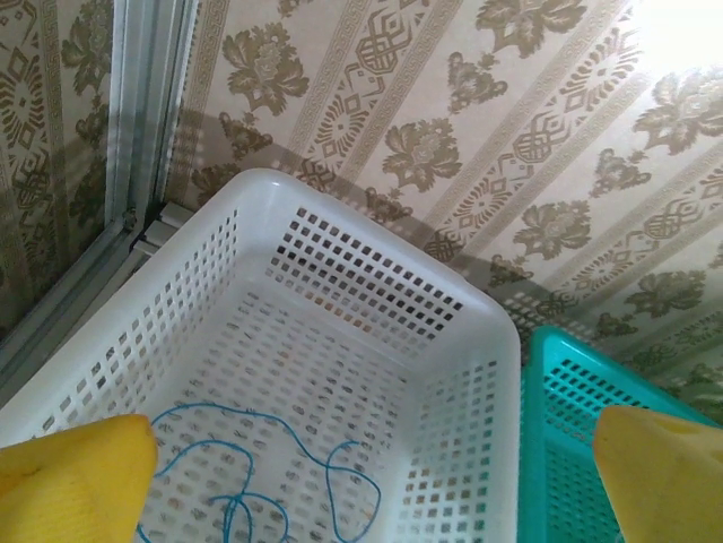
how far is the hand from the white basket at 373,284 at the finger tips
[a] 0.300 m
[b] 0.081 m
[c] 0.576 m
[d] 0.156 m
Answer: [a]
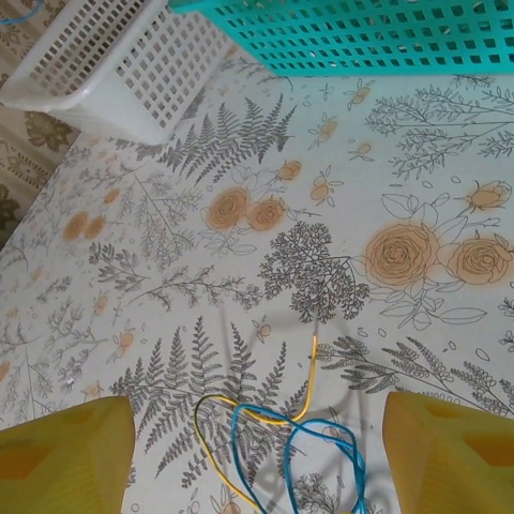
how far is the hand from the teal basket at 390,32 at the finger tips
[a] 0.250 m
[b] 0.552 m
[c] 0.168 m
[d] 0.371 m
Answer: [a]
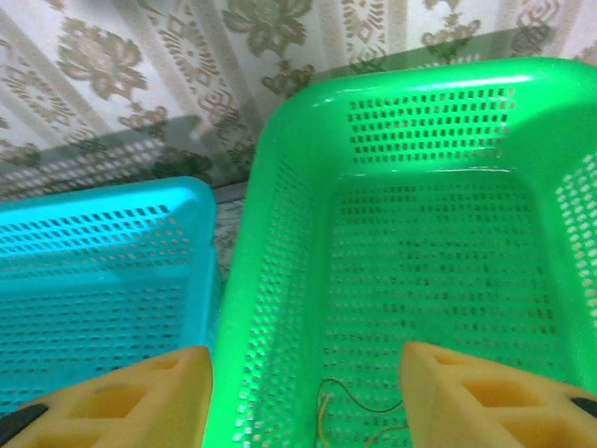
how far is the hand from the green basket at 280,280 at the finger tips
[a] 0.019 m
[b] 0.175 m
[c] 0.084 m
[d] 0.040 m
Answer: [b]
